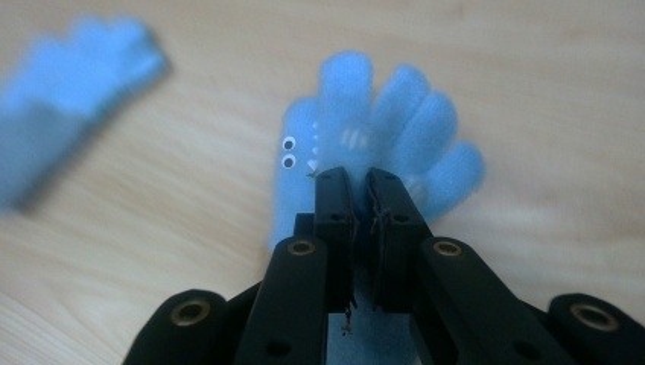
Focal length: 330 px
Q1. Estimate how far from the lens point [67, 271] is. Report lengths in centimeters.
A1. About 16.1 centimetres from the camera.

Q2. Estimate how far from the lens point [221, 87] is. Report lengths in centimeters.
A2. About 19.5 centimetres from the camera.

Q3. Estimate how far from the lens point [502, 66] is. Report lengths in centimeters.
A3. About 18.5 centimetres from the camera.

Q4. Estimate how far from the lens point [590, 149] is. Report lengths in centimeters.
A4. About 16.4 centimetres from the camera.

